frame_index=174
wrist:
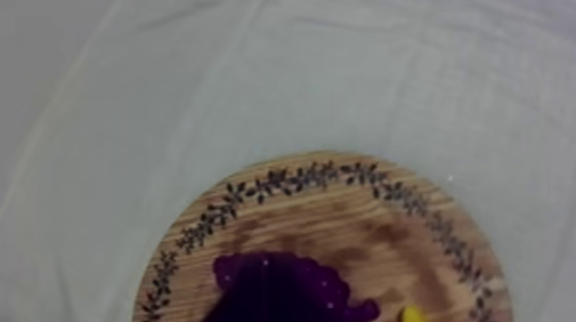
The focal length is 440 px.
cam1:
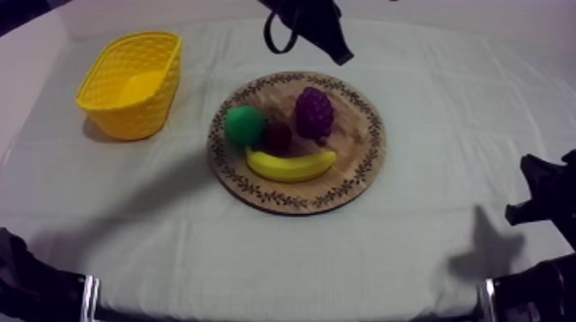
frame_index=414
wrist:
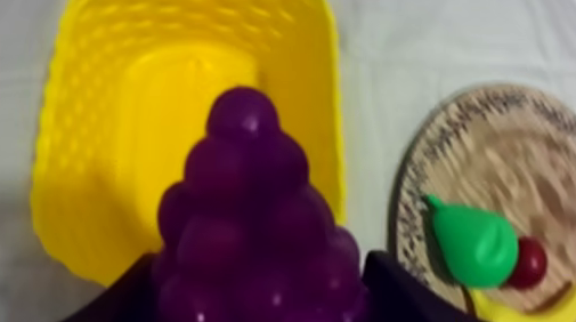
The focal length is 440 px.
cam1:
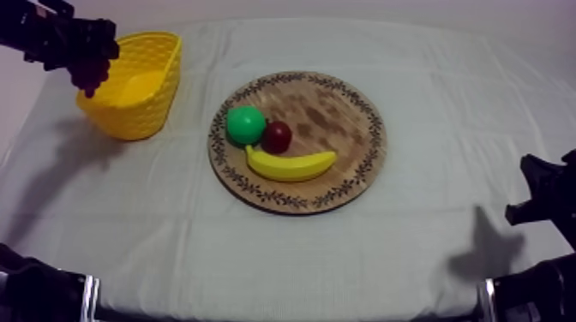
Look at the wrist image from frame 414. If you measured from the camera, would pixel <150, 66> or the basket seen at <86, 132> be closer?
The basket seen at <86, 132>
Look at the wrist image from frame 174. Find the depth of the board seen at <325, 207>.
36.5cm
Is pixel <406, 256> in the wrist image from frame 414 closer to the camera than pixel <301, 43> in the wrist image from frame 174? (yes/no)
Yes
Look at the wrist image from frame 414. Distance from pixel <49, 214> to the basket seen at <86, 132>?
9.5cm
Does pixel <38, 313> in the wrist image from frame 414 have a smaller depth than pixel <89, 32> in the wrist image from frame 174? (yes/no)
Yes
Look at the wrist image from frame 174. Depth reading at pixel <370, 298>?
34.0cm
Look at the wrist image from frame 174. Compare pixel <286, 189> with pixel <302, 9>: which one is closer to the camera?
Pixel <286, 189>
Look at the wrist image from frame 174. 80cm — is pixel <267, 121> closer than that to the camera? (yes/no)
Yes
